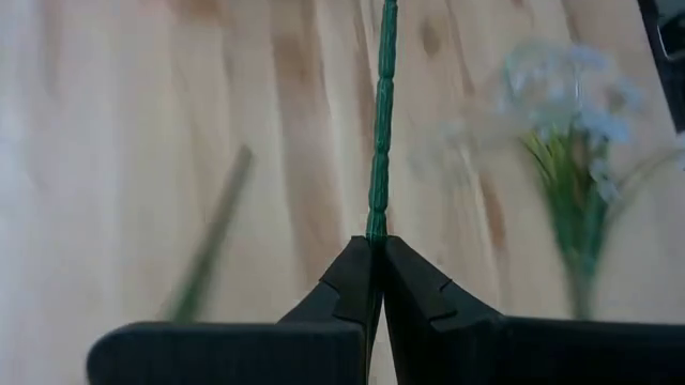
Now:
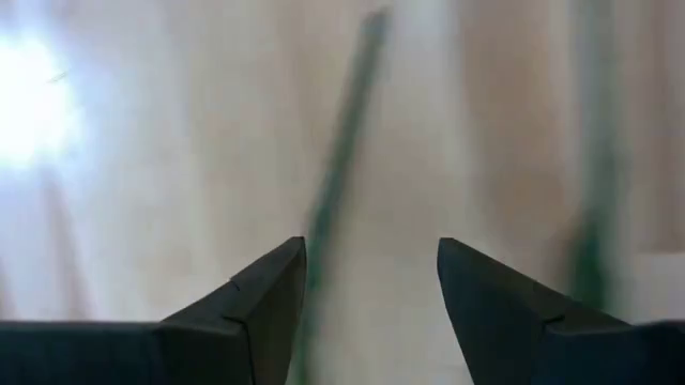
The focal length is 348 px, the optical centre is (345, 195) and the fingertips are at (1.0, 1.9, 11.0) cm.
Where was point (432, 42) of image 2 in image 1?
[276, 177]
